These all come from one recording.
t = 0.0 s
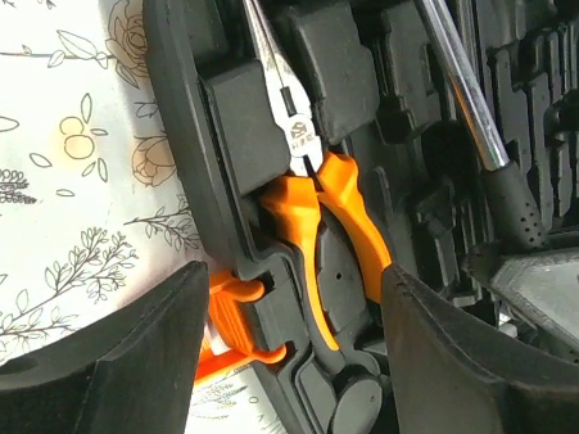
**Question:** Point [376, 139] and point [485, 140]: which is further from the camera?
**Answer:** Point [376, 139]

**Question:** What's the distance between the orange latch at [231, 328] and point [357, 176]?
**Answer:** About 76mm

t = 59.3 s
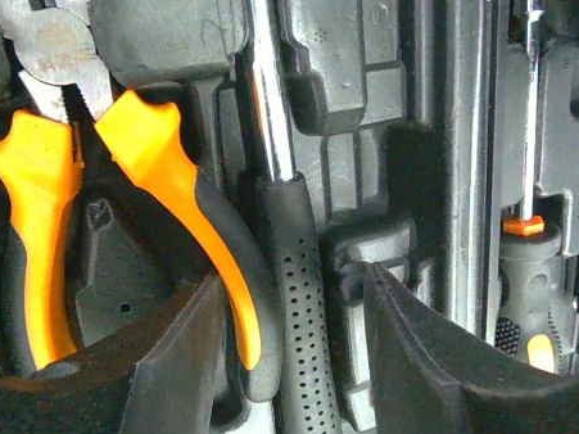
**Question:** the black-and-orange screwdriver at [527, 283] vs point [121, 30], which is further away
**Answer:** The black-and-orange screwdriver at [527, 283]

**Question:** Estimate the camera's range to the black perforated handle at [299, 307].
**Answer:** About 147mm

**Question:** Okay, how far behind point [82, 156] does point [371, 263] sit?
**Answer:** About 24mm

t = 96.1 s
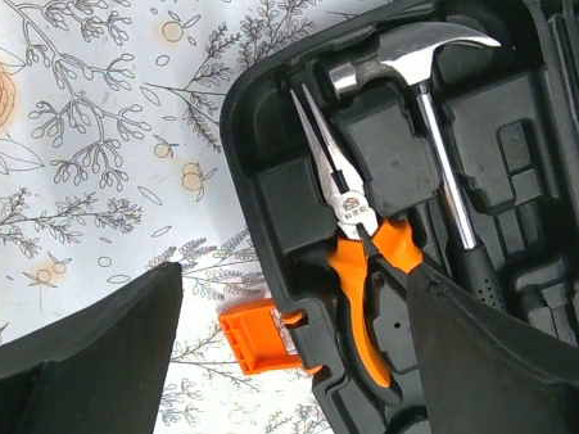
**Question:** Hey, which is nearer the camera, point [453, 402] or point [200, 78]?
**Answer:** Point [453, 402]

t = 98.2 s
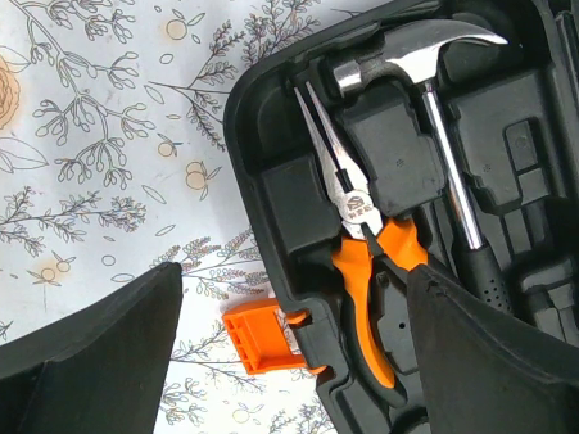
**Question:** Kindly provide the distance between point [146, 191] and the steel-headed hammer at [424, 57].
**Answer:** About 141mm

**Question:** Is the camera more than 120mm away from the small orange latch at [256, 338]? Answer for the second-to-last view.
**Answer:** Yep

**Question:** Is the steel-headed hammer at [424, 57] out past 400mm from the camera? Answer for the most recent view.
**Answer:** Nope

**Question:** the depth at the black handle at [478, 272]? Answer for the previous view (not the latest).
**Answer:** About 234mm

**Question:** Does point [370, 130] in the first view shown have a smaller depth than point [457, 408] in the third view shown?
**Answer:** Nope

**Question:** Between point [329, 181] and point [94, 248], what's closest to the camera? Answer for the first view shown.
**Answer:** Point [94, 248]

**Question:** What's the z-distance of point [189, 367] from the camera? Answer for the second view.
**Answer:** About 100mm

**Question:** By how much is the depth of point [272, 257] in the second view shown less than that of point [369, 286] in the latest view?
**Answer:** 91mm

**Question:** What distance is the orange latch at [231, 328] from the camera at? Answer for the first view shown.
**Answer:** About 182mm

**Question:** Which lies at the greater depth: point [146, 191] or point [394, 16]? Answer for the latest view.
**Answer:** Point [146, 191]

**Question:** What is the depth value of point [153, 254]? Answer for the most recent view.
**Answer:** About 251mm

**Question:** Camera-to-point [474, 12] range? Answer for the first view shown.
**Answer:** About 214mm

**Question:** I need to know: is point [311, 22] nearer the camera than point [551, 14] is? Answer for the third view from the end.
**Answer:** Yep

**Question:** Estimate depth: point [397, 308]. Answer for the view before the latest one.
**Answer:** About 240mm

